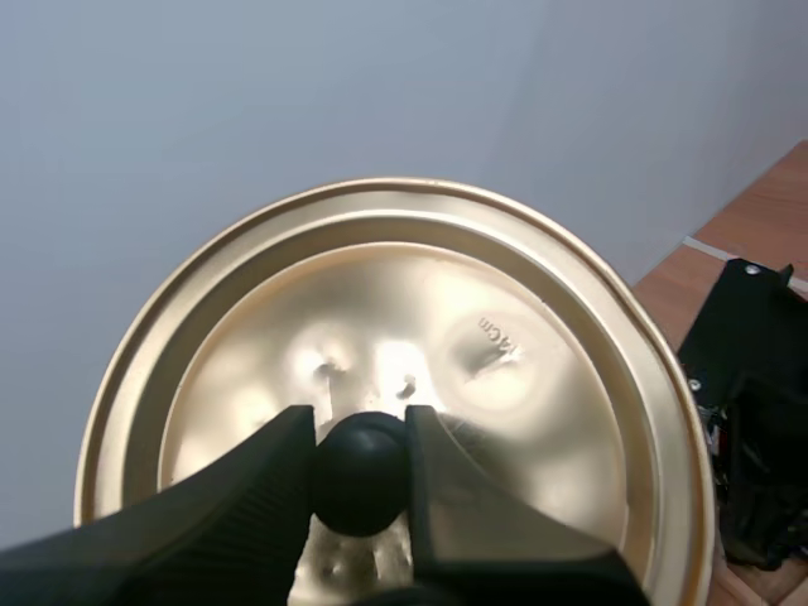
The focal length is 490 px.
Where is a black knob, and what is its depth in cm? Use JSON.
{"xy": [360, 480], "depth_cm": 10.8}
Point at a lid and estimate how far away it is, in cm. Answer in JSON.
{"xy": [385, 296], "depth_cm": 14.4}
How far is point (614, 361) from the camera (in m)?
0.129
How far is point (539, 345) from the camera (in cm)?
13.6
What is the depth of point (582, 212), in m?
0.501
